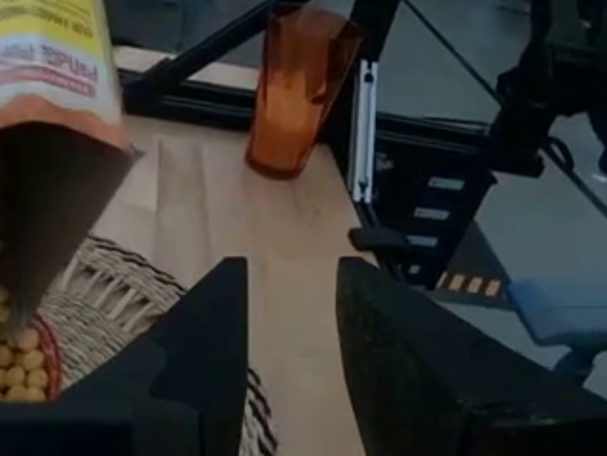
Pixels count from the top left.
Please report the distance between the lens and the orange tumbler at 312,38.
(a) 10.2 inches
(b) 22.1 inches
(b)
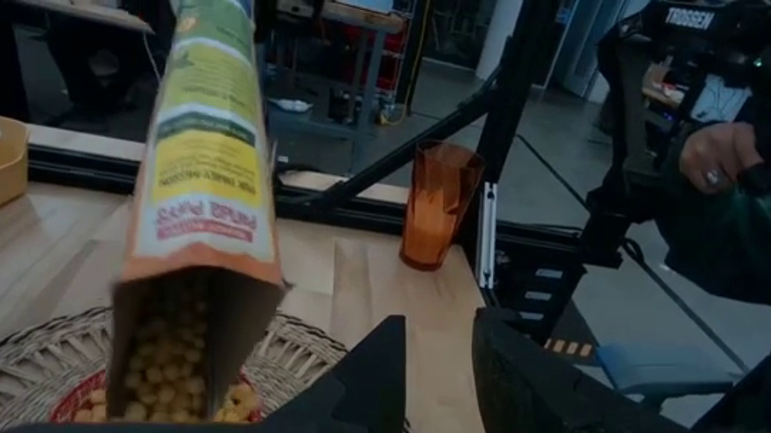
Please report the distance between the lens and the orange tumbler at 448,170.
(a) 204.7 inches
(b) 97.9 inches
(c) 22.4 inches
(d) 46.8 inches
(c)
